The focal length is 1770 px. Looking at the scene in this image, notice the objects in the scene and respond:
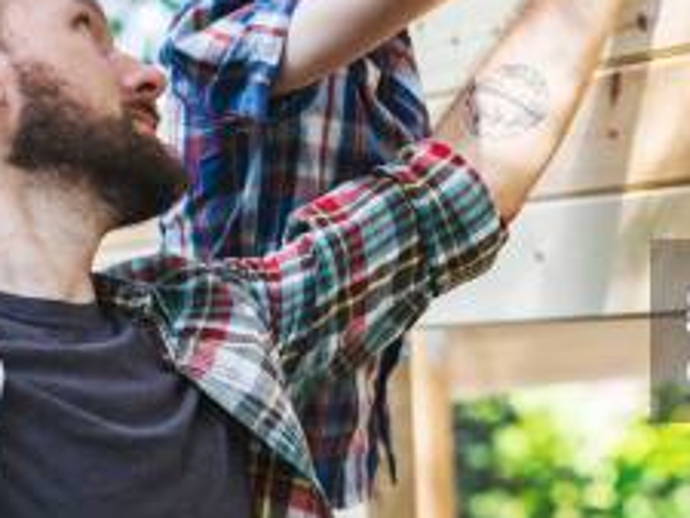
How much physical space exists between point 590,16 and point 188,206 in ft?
1.99

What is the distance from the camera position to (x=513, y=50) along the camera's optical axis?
232 cm

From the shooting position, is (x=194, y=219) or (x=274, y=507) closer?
(x=274, y=507)

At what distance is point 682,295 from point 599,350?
2320mm

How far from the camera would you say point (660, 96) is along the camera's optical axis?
2599 mm

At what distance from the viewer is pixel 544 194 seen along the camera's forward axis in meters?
2.75

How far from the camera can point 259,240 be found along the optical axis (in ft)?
7.41

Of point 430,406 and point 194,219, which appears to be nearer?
point 194,219

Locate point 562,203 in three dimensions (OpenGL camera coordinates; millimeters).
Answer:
(338, 85, -2732)

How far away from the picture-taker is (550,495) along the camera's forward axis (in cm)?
864

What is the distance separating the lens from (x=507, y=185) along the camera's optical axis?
7.25ft

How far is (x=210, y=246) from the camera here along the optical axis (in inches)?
90.8

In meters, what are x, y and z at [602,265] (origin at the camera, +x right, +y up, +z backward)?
(0.39, -0.01, -2.67)

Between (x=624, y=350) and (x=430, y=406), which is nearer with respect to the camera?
(x=430, y=406)

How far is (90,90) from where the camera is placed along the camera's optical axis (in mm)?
1932

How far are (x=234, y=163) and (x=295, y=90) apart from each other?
20 centimetres

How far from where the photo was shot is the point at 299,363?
2.08m

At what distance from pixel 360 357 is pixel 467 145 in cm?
30

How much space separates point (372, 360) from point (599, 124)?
2.13ft

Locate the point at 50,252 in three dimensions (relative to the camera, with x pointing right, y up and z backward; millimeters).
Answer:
(-316, 8, -1938)

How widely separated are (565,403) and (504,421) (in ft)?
1.07

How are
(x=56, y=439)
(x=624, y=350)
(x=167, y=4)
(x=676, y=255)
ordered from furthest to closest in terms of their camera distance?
(x=167, y=4), (x=624, y=350), (x=676, y=255), (x=56, y=439)

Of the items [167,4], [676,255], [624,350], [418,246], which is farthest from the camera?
[167,4]
